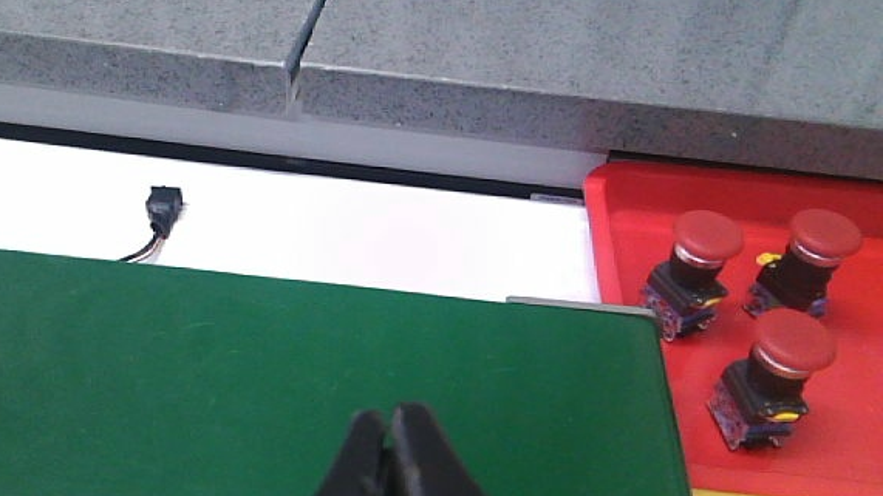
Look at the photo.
Q: I want a half-size crop that includes the red tray seen at column 829, row 462. Which half do I discard, left or right?
A: Left.
Q: If the red tray seen at column 829, row 462 were pushed sideways toward the image's nearest edge, would it go left or right?
A: Right.
